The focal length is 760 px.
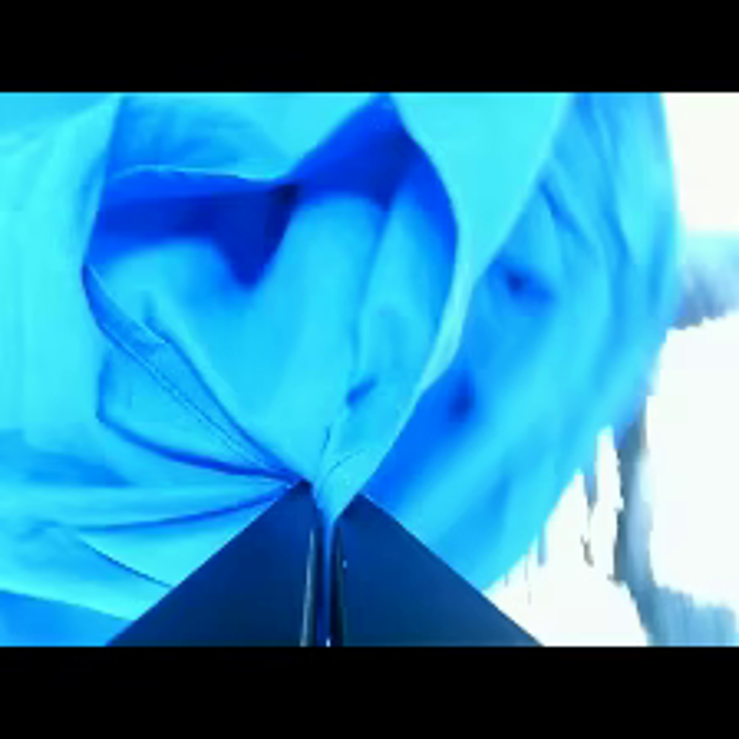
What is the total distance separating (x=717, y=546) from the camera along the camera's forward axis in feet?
1.378

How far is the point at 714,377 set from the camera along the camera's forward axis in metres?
0.420

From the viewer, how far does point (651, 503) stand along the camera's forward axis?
0.426m

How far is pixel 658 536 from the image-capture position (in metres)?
0.426

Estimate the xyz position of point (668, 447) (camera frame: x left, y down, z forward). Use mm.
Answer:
(-195, 21, 425)

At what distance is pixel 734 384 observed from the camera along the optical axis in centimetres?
41.8

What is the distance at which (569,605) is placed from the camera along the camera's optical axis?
0.431 meters

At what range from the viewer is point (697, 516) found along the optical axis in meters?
0.422

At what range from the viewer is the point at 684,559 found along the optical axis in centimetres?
42.3

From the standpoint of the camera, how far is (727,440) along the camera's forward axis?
0.419m
